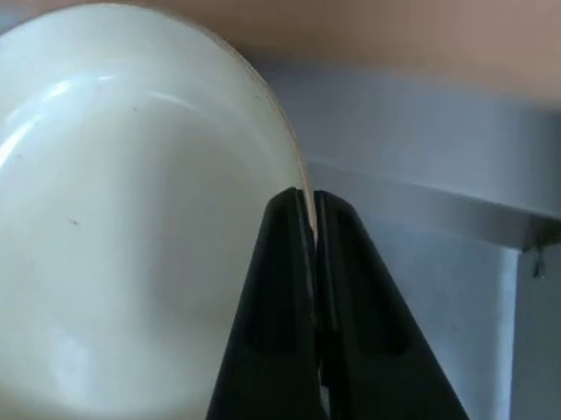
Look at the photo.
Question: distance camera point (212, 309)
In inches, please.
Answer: 6 in.

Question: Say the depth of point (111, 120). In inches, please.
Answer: 6 in.

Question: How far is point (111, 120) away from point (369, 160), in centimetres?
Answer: 41 cm.

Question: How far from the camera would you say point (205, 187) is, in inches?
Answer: 6 in.

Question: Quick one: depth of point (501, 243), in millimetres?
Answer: 751 mm.

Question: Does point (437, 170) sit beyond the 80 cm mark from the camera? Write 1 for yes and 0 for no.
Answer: 0

